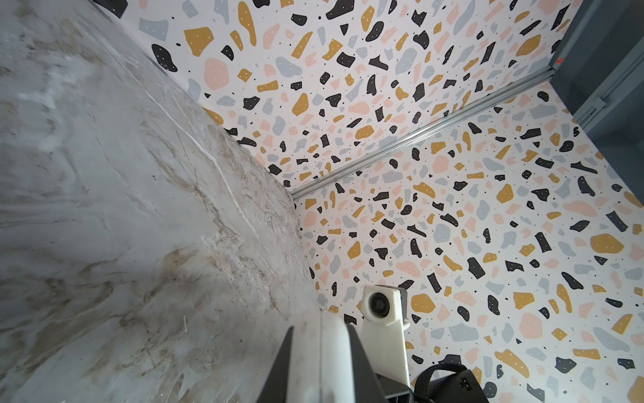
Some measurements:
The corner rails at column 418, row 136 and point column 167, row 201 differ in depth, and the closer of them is point column 167, row 201.
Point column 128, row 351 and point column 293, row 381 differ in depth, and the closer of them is point column 293, row 381.
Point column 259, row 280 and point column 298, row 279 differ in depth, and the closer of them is point column 259, row 280.
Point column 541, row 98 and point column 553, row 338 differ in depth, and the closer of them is point column 553, row 338.
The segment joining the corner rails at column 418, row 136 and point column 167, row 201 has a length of 79.1cm.
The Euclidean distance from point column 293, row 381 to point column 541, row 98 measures 106.7cm.
